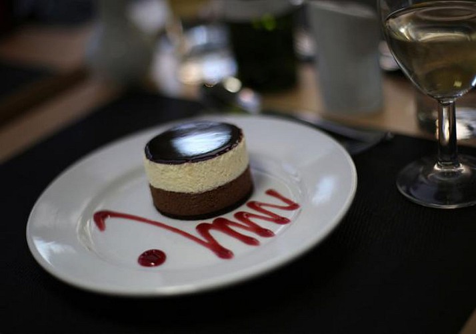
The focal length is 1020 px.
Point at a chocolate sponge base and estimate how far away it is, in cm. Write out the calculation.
Position in the image: (205, 200)
Edge pixels: (157, 208), (251, 190)
Apparent size = sqrt((251 - 157)^2 + (208 - 190)^2) = 96 px
True size ≈ 6.6 cm
Depth = focal length * true size / apparent size = 1020 * 6.6 / 96 = 70.1 cm
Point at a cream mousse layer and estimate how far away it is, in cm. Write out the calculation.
Position in the image: (199, 172)
Edge pixels: (149, 181), (248, 162)
Apparent size = sqrt((248 - 149)^2 + (181 - 162)^2) = 101 px
True size ≈ 6.8 cm
Depth = focal length * true size / apparent size = 1020 * 6.8 / 101 = 68.7 cm
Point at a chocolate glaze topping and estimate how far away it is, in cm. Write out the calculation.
Position in the image: (193, 142)
Edge pixels: (145, 151), (241, 133)
Apparent size = sqrt((241 - 145)^2 + (151 - 133)^2) = 98 px
True size ≈ 6.8 cm
Depth = focal length * true size / apparent size = 1020 * 6.8 / 98 = 70.8 cm
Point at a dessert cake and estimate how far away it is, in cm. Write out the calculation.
Position in the image: (199, 170)
Edge pixels: (148, 178), (248, 161)
Apparent size = sqrt((248 - 148)^2 + (178 - 161)^2) = 101 px
True size ≈ 6.9 cm
Depth = focal length * true size / apparent size = 1020 * 6.9 / 101 = 69.7 cm
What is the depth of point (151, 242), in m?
0.678
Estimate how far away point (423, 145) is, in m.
0.756
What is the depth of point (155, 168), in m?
0.693
